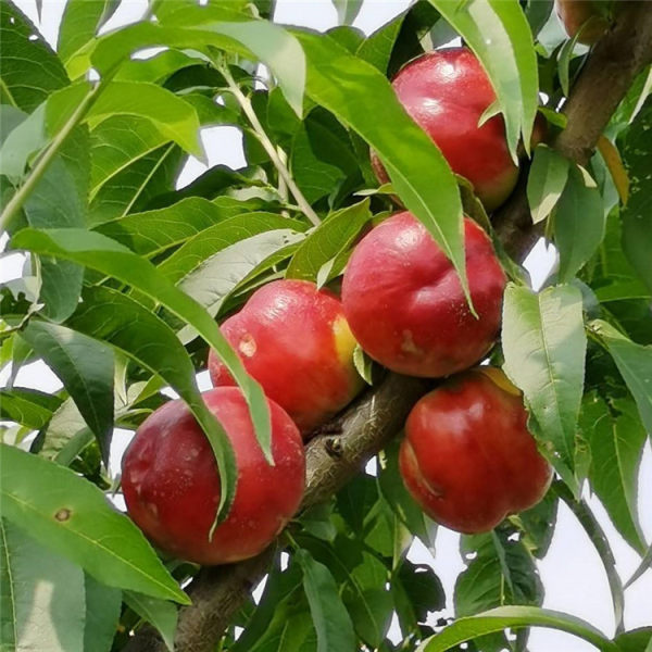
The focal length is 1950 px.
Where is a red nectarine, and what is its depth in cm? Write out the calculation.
Position in the image: (193, 480)
Edge pixels: (124, 487), (304, 474)
Size in pixels = sqrt((304 - 124)^2 + (487 - 474)^2) = 180 px
Real size: about 6.9 cm
Depth = focal length * real size / size in pixels = 1950 * 6.9 / 180 = 74.8 cm
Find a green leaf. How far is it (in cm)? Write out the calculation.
Position in the image: (178, 305)
Edge pixels: (78, 229), (270, 460)
Size in pixels = sqrt((270 - 78)^2 + (460 - 229)^2) = 300 px
Real size: about 9.9 cm
Depth = focal length * real size / size in pixels = 1950 * 9.9 / 300 = 64.3 cm
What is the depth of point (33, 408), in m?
0.833
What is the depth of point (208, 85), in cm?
92.6
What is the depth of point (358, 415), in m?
0.792
